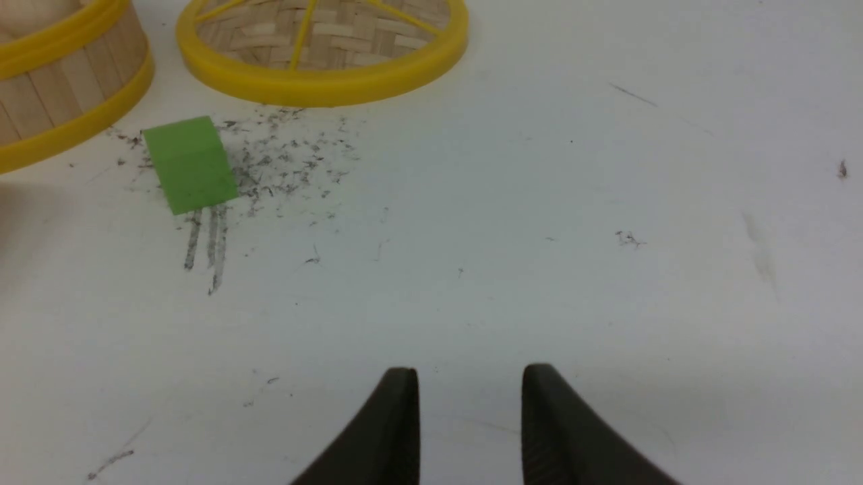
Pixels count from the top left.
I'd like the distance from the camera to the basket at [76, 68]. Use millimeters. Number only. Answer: 357
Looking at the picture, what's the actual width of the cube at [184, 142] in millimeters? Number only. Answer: 34
